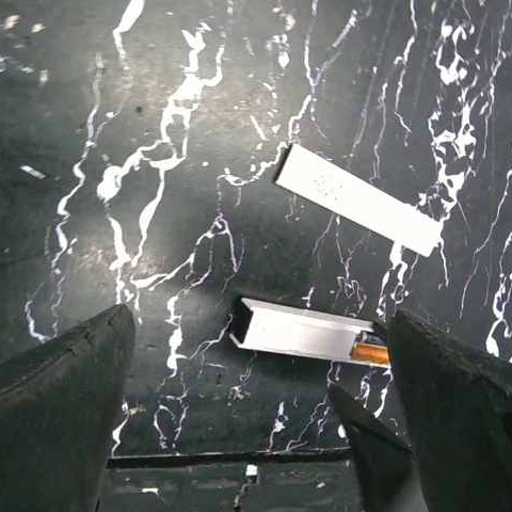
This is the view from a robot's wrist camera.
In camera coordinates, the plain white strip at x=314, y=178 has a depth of thirty-one centimetres.
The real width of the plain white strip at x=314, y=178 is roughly three centimetres.
